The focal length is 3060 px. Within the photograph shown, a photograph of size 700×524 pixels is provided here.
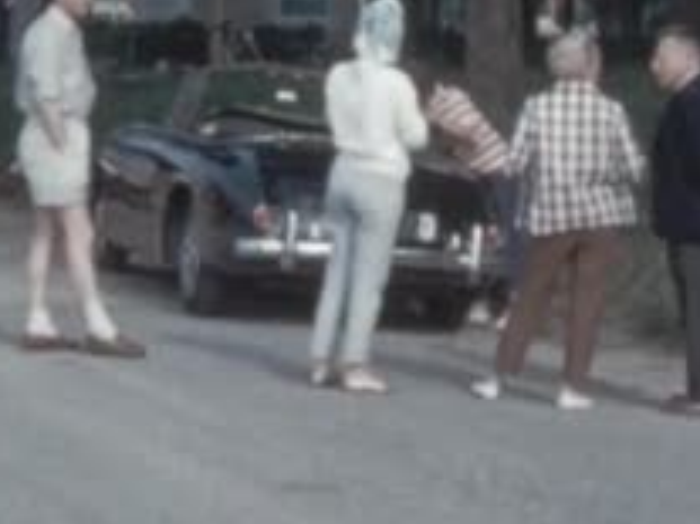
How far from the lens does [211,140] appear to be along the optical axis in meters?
16.8

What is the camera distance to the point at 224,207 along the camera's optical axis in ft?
52.2

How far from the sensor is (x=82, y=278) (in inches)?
531

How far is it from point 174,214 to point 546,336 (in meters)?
2.27

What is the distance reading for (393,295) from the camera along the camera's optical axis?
17085mm

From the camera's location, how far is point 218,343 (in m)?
14.8

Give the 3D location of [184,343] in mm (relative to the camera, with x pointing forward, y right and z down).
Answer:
(14711, -795, 389)

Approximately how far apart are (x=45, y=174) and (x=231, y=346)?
5.69 feet

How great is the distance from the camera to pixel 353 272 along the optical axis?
12943 mm

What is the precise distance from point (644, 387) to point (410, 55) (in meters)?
21.7

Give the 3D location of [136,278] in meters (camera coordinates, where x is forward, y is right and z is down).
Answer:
(18.27, -1.27, 0.10)

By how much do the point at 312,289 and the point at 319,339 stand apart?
3.28 meters

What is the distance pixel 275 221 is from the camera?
1579 centimetres

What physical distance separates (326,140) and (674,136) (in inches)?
171

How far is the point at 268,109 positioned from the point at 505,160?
4.02 m

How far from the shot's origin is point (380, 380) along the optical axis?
1341 centimetres

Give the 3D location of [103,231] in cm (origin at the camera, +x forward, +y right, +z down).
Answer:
(1805, -145, -18)

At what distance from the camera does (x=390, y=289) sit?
630 inches
